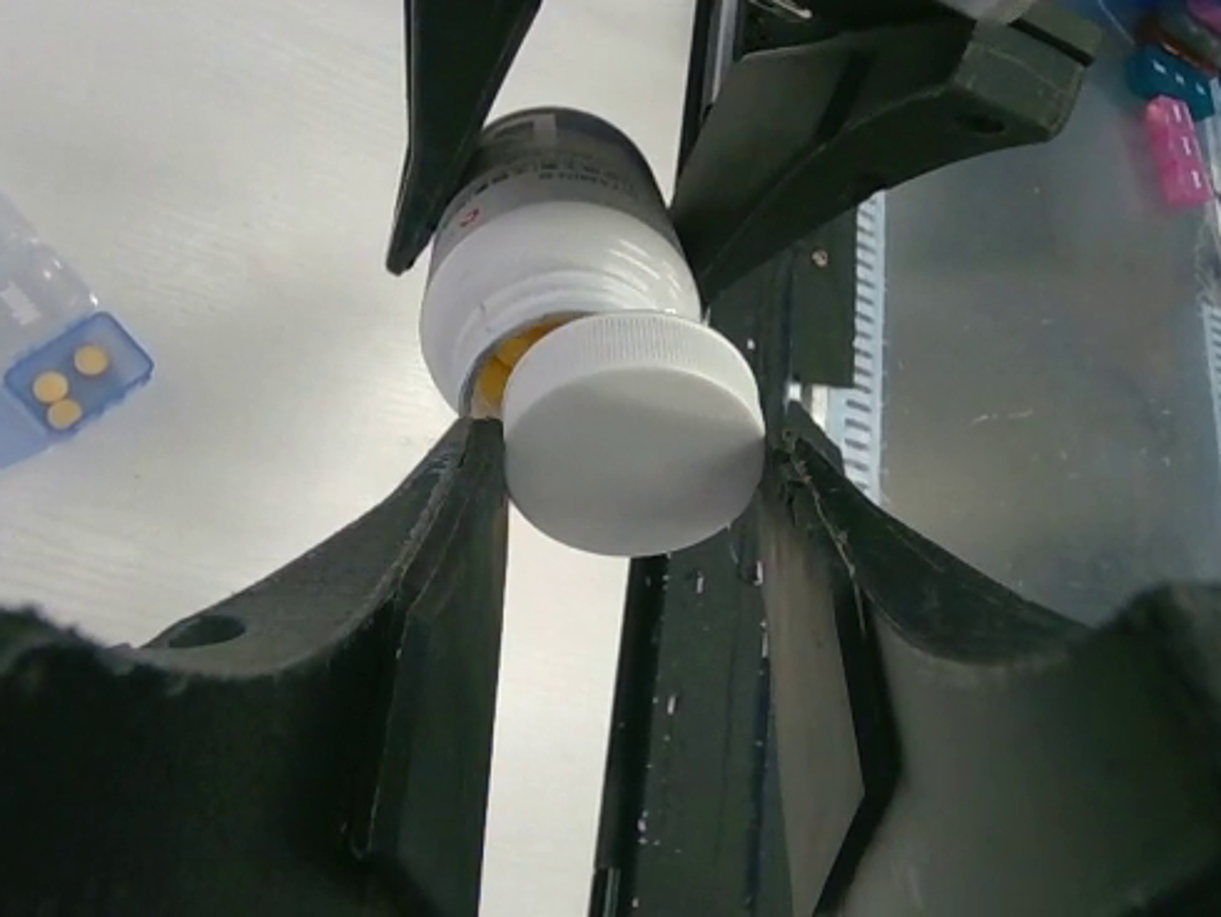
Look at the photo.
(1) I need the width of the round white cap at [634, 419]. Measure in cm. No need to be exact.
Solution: 4 centimetres
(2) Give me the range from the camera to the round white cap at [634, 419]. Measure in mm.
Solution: 136 millimetres
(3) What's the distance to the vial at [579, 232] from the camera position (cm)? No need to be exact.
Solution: 16 centimetres
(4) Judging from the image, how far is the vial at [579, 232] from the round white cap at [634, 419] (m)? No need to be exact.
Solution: 0.04 metres
